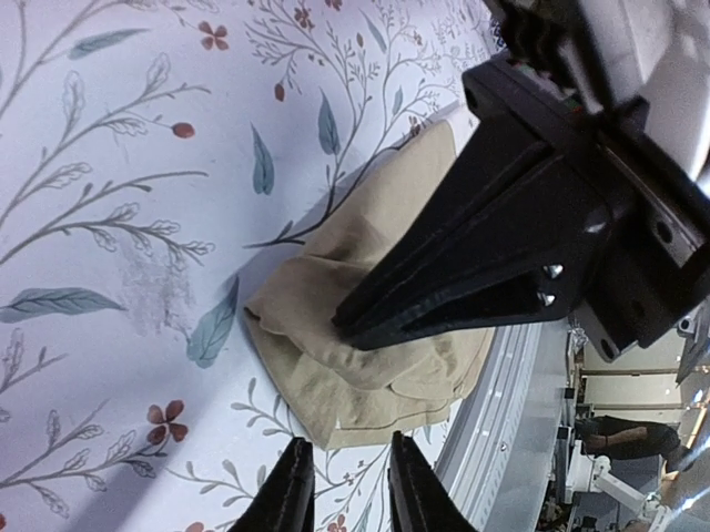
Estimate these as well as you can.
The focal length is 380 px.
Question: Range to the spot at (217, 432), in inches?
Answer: ~4.3 inches

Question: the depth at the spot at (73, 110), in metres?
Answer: ~0.079 metres

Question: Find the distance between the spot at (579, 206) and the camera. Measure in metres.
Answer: ~0.076 metres

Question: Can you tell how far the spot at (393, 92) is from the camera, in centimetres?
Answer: ~21.4 centimetres

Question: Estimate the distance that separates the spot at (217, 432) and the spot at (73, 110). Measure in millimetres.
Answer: ~107 millimetres

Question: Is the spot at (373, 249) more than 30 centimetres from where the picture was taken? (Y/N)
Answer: N

